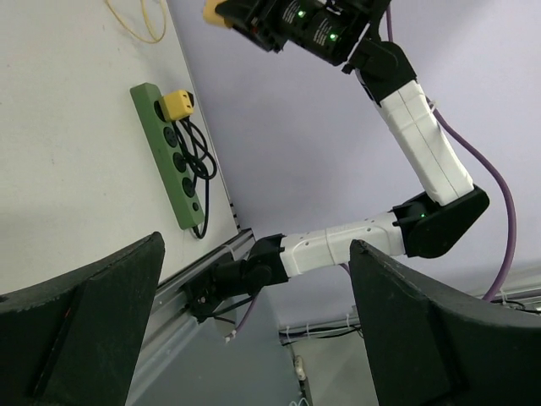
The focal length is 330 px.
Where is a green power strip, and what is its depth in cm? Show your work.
Pixel: (145, 95)
Edge pixels: (142, 84), (193, 226)
Apparent span = sqrt((193 - 142)^2 + (226 - 84)^2) = 151 px
Actual span ≈ 24.6 cm
Distance from the camera = focal length * actual span / apparent span = 330 * 24.6 / 151 = 53.8 cm
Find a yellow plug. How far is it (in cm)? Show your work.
Pixel: (177, 103)
Edge pixels: (163, 111), (192, 99)
Apparent span = sqrt((192 - 163)^2 + (111 - 99)^2) = 31 px
Actual span ≈ 5.1 cm
Distance from the camera = focal length * actual span / apparent span = 330 * 5.1 / 31 = 54.3 cm
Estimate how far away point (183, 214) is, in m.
0.561
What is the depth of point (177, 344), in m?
0.471
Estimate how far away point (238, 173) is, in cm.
88.6
